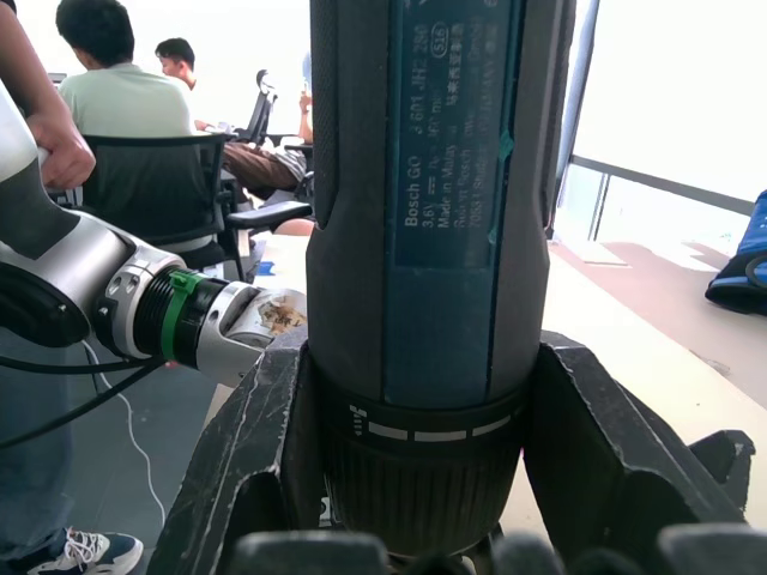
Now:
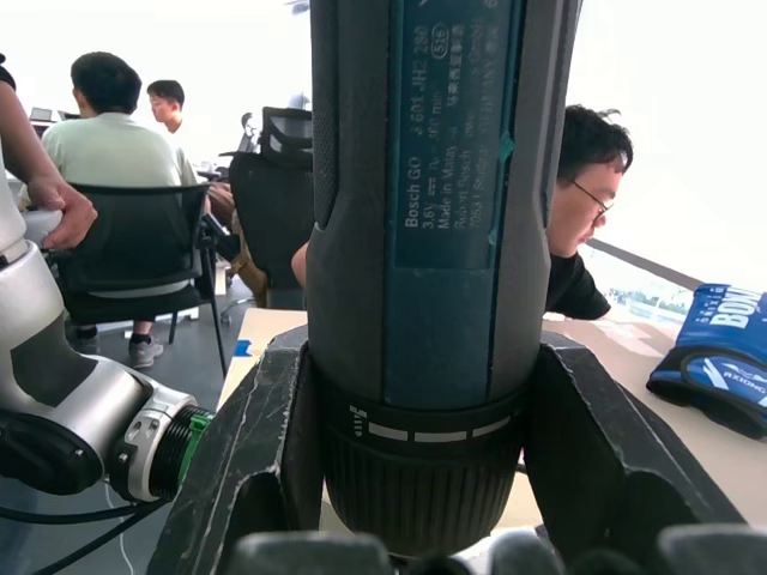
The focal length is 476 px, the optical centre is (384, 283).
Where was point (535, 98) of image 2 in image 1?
on the gripper
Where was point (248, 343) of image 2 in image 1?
[272, 264]
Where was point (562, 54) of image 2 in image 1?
on the gripper
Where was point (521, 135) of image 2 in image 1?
on the gripper
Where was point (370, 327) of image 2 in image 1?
on the gripper
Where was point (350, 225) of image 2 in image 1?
on the gripper
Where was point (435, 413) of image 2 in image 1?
on the gripper
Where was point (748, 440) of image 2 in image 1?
out of view
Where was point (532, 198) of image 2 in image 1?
on the gripper
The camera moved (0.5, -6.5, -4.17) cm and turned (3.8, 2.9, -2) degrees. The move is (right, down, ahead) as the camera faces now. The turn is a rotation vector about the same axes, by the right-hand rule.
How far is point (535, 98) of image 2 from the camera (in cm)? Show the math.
In image 1: it moves with the camera, so can't triangulate
Estimated depth: about 6.0 cm
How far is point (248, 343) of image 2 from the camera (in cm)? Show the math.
In image 1: (272, 264)
Lens distortion: small
Corrected for the turn = (272, 264) rotated by (-3.8, -2.9, 2) degrees = (247, 291)
Shift in y = 291 - 343 = -52 px
Pixels from centre = 291 - 283 = 8 px
Depth = (focal length * move down - pixels from centre * move ahead) / shift = (476 * (-6.5) - 8 * (-4.17)) / (-52) = (-3094 - (-33.36)) / (-52) = -3060.64 / (-52) = 58.9 cm
